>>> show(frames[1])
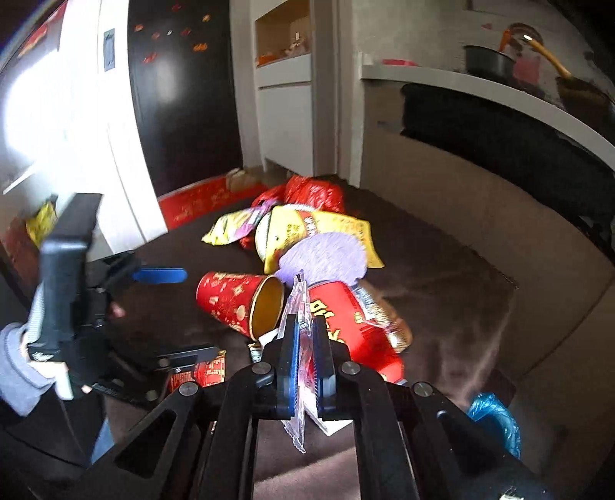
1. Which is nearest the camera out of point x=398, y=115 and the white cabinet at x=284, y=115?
point x=398, y=115
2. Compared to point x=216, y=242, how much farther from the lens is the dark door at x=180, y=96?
~97 cm
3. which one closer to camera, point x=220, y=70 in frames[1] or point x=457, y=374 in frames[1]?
point x=457, y=374 in frames[1]
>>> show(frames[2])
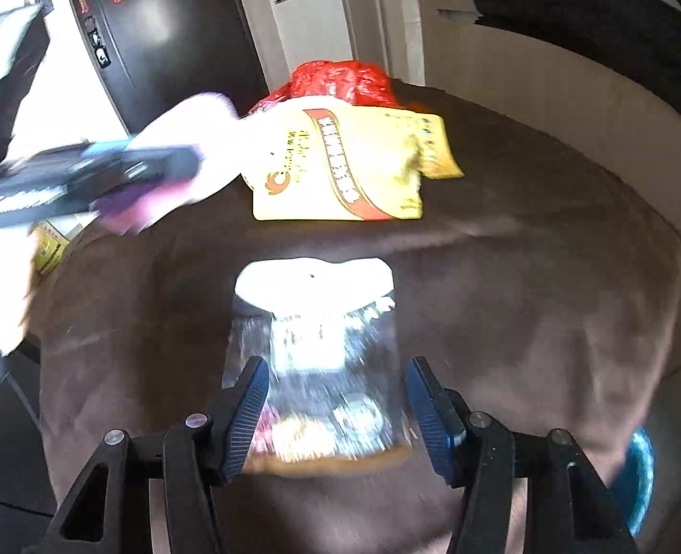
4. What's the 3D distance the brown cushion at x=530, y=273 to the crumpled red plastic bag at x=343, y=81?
~23 cm
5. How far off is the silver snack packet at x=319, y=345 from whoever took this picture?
~15 cm
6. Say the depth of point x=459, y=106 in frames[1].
~42 cm
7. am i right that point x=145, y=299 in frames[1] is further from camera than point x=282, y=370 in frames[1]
yep
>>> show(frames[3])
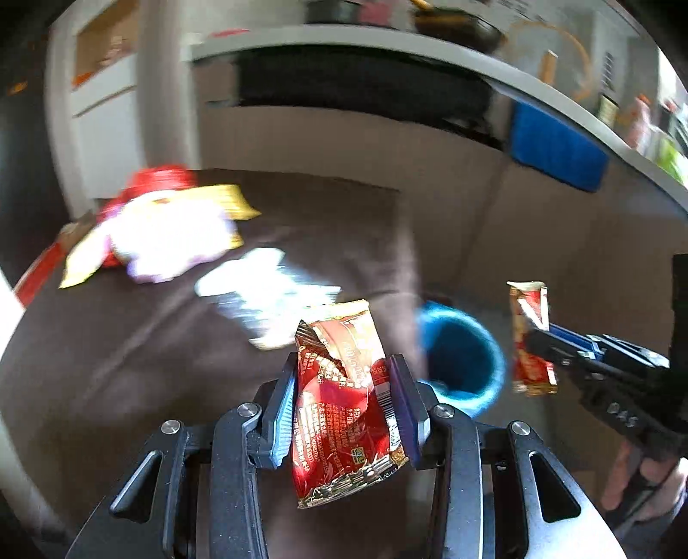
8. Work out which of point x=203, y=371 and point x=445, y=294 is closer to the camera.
point x=203, y=371
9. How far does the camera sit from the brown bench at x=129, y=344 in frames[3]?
~19 cm
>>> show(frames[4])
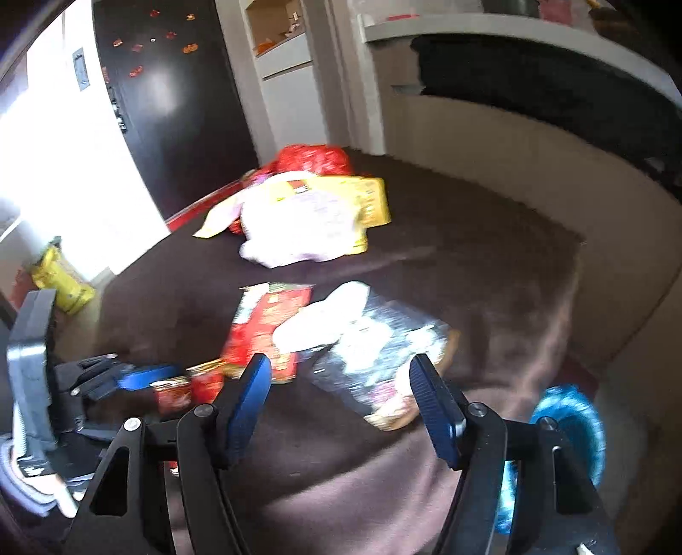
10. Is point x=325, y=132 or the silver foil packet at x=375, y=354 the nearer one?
the silver foil packet at x=375, y=354
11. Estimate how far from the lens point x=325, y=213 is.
~24 cm
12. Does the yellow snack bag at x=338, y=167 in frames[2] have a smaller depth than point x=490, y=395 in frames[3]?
yep
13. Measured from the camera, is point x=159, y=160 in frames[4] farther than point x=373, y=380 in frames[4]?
yep
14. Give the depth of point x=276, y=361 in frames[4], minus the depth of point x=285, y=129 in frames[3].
-43 cm
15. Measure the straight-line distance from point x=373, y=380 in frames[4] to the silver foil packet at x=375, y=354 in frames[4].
~2 cm
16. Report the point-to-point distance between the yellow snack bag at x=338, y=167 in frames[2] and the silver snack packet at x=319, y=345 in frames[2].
~12 cm
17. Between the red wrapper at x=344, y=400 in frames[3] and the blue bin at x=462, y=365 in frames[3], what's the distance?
~58 cm
